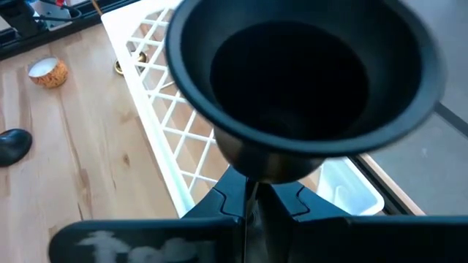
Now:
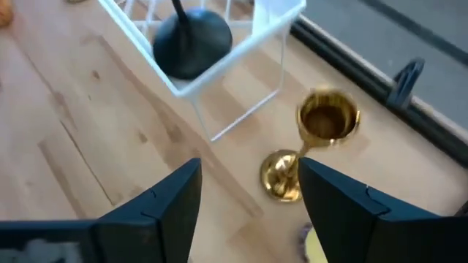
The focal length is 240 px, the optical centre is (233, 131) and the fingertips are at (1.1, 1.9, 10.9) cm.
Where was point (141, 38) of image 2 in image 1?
[183, 187]
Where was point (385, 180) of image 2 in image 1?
out of view
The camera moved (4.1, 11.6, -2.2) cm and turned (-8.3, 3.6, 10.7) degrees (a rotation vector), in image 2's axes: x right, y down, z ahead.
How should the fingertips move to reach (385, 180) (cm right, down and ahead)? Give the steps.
Match in image 1: out of view, so can't triangulate
Estimated depth ≈ 29.3 cm
Right of the camera ≈ 18.9 cm
Down from the camera ≈ 6.1 cm
From the fingertips = (right, down, depth) - fingertips = (18.9, 6.1, 29.3) - (1.1, 1.9, 10.9) = (17.8, 4.2, 18.4) cm
Between the fingers? no
